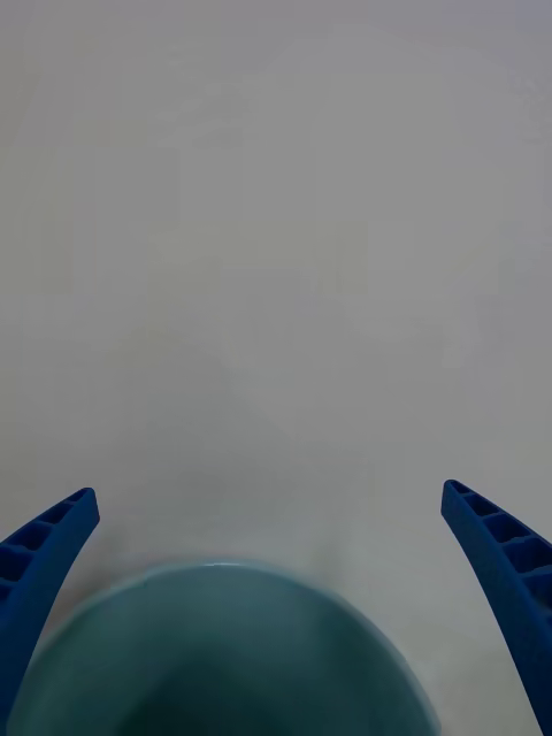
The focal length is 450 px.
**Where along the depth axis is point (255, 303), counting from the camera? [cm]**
I'd say 18.3 cm.

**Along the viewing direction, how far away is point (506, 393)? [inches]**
8.7 in from the camera.

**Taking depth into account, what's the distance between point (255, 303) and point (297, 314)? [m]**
Looks like 0.018 m.

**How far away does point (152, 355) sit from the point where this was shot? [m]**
I'd say 0.185 m.

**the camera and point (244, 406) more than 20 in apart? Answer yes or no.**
No.

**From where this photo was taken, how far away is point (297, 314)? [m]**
0.188 m.

